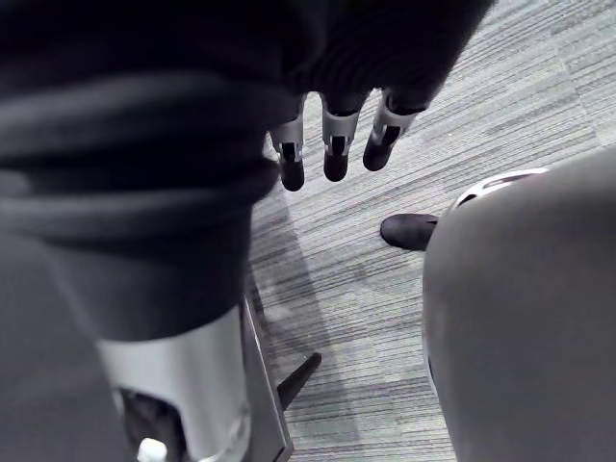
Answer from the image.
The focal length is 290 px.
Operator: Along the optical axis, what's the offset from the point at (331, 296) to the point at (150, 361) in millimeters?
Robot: Roughly -571 mm.
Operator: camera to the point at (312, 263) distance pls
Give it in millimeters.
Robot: Roughly 651 mm.
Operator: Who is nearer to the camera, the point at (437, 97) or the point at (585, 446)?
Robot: The point at (585, 446).
